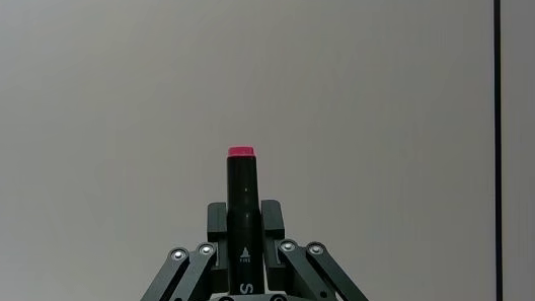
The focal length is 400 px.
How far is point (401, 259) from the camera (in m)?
0.322
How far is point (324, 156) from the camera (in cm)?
34.1
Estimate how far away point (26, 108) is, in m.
0.443
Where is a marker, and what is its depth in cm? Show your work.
Pixel: (243, 211)
Opposite edges: (227, 220), (260, 219)
Span in pixels = √((260 - 227)² + (220 - 219)²) = 33 px
True span ≈ 1.3 cm
Depth = focal length × true span / span in pixels = 400 × 1.3 / 33 = 15.8 cm
